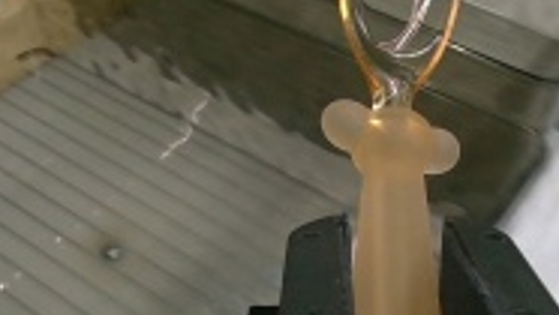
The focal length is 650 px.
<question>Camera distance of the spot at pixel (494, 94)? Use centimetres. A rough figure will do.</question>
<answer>I'd say 22 centimetres.</answer>
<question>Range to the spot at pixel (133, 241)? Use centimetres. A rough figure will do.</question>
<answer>Approximately 26 centimetres.</answer>
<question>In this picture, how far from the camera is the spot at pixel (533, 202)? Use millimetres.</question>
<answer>274 millimetres.</answer>
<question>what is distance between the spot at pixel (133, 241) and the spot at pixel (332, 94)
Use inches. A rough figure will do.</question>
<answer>About 4 inches.</answer>
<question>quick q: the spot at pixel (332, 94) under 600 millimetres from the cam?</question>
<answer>Yes</answer>
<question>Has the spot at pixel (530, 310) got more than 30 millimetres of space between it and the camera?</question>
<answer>Yes</answer>
